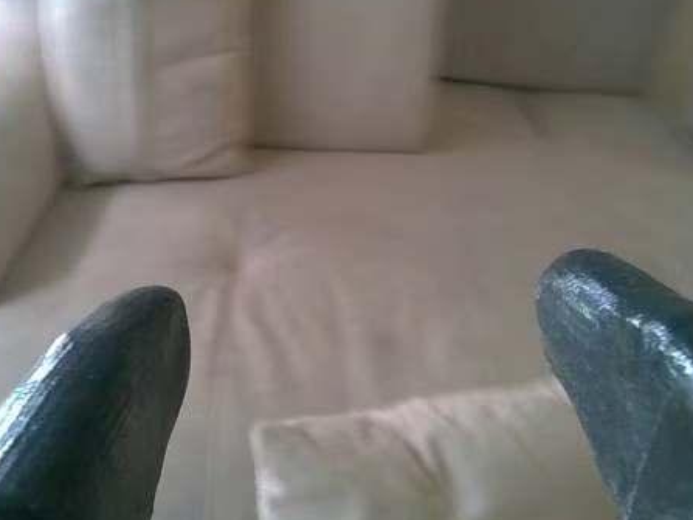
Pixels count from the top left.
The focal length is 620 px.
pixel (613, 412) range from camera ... 8.3 centimeters
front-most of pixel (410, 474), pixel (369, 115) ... pixel (410, 474)
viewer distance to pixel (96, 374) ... 6.9 centimeters
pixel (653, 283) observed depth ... 8.6 centimeters
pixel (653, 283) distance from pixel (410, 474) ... 37.3 centimeters
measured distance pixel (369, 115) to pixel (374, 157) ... 6.9 centimeters
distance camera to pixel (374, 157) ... 104.1 centimeters
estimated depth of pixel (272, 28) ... 95.9 centimeters
